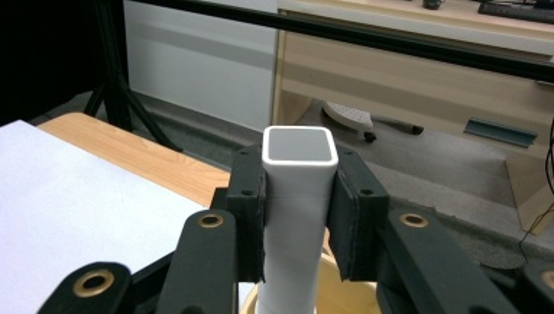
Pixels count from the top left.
From the lens, pixel (535, 35) is about 37.9 inches away.
Looking at pixel (200, 32) and the tube near (297, 216), the one further back is pixel (200, 32).
Measured from the camera, pixel (415, 15) is 42.3 inches away.
